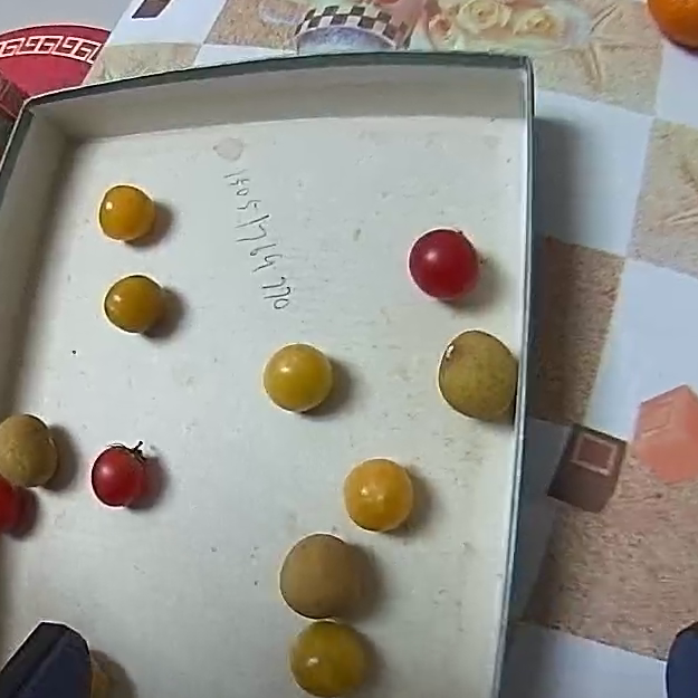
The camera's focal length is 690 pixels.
Is the yellow tomato seen at x=330, y=658 small enough across to fit a 1 cm opening?
=> no
What is the distance between the camera and the yellow tomato seen at x=330, y=658? Answer in a sentence.
=> Looking through the camera, the yellow tomato seen at x=330, y=658 is about 20.1 cm away.
